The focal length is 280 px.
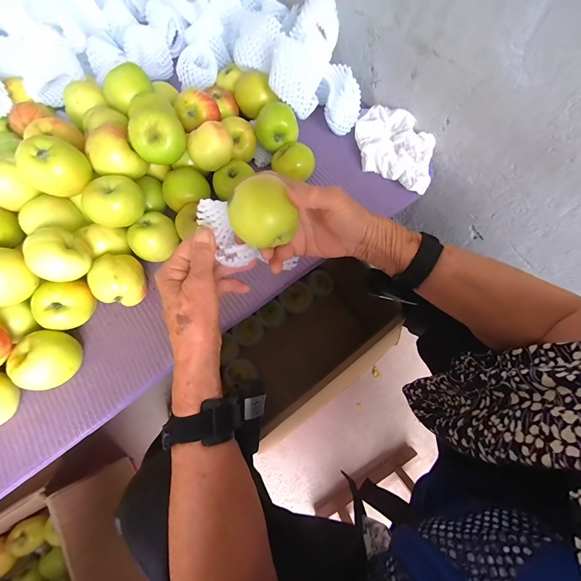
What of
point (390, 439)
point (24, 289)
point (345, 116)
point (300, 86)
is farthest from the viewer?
point (390, 439)

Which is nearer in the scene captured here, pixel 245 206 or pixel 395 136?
pixel 245 206

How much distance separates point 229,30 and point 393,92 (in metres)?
0.306

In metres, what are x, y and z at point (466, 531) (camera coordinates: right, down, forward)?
(0.151, 0.207, 0.240)

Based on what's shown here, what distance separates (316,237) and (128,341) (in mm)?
276

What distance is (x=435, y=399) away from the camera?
13.65 inches

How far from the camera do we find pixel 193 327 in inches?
9.37

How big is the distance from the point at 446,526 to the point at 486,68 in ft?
1.591

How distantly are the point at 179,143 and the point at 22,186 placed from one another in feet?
0.600

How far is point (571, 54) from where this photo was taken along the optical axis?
266mm

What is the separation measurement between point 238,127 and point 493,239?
1.419 feet

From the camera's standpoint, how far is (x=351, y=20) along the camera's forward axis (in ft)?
1.416

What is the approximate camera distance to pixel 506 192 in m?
0.390

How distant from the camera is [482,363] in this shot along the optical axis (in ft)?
1.022

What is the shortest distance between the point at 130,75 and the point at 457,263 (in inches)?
18.86

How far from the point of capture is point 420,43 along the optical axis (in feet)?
1.210

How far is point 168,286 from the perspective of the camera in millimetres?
247

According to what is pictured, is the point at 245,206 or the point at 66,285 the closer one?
the point at 245,206

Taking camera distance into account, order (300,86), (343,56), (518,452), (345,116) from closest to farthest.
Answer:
(518,452) → (300,86) → (345,116) → (343,56)

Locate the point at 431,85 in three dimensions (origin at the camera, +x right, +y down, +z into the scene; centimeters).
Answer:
(19.5, -28.4, 38.6)

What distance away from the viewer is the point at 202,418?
0.237m

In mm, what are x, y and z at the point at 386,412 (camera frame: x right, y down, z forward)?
(246, 314, 716)
